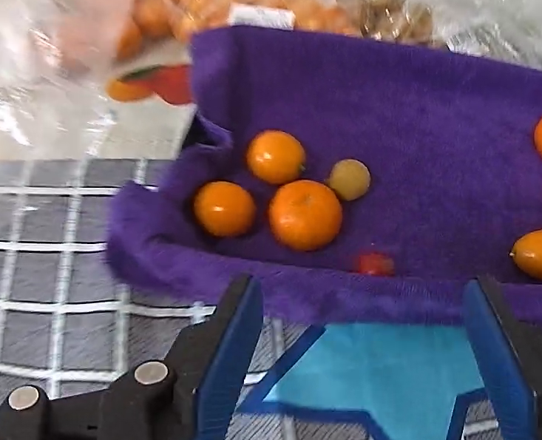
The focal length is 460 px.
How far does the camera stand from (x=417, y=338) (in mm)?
233

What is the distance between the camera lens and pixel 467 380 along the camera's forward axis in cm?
21.8

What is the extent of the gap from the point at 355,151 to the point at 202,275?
14.0 centimetres

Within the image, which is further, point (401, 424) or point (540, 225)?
point (540, 225)

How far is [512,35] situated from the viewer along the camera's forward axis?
0.333 metres

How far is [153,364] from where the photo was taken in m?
0.084

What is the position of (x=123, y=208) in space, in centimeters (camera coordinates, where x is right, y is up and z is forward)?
(-7.7, 0.4, 22.9)

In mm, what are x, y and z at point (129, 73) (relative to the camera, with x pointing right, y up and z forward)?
(-124, 118, 359)

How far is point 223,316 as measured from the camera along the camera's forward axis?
0.326ft

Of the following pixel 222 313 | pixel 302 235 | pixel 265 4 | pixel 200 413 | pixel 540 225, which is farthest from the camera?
pixel 265 4

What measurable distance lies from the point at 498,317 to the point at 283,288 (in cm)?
13.9

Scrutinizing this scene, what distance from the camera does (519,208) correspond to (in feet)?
0.896

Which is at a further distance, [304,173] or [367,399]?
[304,173]

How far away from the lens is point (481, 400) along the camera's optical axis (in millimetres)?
211

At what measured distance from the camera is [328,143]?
0.306 metres

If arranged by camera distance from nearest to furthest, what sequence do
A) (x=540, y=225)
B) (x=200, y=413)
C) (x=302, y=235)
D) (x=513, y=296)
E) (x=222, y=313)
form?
(x=200, y=413) < (x=222, y=313) < (x=513, y=296) < (x=302, y=235) < (x=540, y=225)

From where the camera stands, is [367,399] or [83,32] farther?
[83,32]

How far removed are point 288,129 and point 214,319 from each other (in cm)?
23.3

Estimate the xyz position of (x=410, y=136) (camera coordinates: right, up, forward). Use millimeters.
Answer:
(99, 59, 310)

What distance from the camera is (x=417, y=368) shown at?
0.224 m

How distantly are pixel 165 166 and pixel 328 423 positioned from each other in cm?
18.7

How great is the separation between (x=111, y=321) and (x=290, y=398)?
4.05 inches

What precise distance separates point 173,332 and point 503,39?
1.132ft
